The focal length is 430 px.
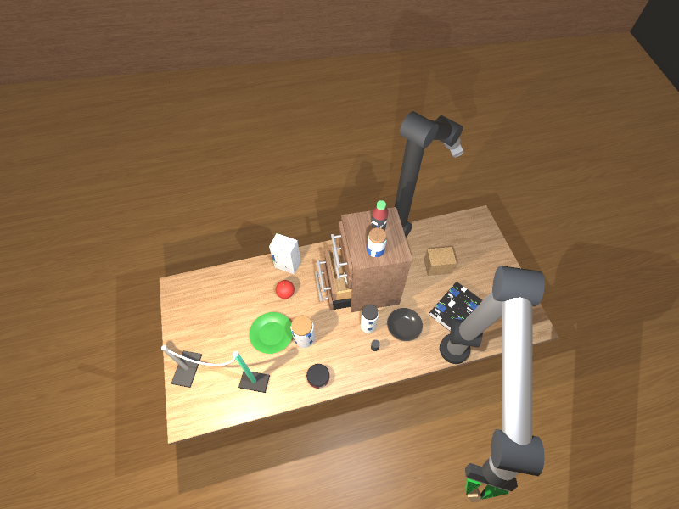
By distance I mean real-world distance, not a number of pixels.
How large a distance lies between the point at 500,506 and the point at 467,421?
0.40 metres

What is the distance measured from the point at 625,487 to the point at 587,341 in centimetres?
74.5

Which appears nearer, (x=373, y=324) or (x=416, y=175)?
(x=416, y=175)

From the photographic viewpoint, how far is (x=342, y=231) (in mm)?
1527

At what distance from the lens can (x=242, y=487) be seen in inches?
82.64

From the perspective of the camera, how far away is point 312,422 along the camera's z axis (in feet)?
7.39

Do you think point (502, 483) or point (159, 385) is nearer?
point (502, 483)

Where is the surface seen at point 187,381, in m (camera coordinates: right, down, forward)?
(-0.565, 0.471, 1.582)

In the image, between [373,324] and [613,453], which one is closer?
[373,324]

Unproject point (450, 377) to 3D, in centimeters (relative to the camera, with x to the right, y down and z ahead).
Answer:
(61.6, 68.2, 237.2)

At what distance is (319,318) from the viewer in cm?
172.4

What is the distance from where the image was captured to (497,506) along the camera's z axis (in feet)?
6.74

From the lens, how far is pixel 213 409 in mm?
1545

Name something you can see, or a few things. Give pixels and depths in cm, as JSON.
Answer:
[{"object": "can", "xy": [317, 376], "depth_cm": 157.0}, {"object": "box", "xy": [440, 260], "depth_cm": 175.6}, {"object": "bowl", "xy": [405, 324], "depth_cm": 170.5}]

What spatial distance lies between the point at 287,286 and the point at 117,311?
4.718 feet

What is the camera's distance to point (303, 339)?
1577mm

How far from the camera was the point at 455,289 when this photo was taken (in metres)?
1.75

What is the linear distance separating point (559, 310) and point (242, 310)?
1918 millimetres
